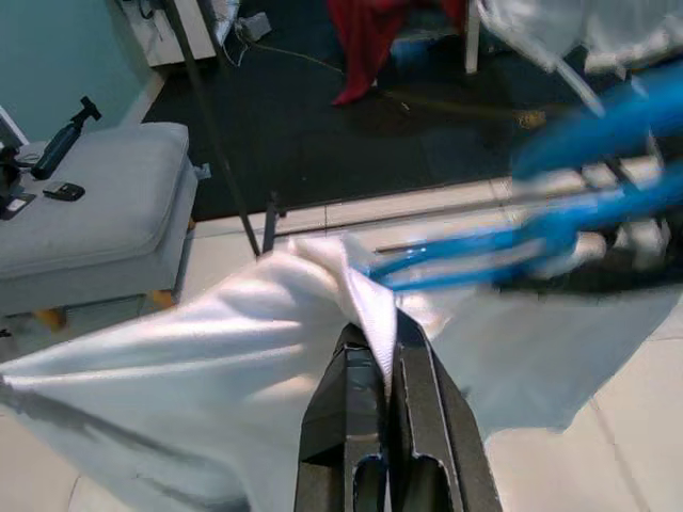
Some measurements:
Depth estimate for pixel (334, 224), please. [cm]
121.1 cm
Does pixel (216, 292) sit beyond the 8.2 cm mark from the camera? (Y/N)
Y
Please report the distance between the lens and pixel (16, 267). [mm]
862 mm
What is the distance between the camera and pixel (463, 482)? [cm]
6.2 cm
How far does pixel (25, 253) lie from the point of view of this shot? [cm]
85.4 cm
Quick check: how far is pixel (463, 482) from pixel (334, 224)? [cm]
115.6 cm
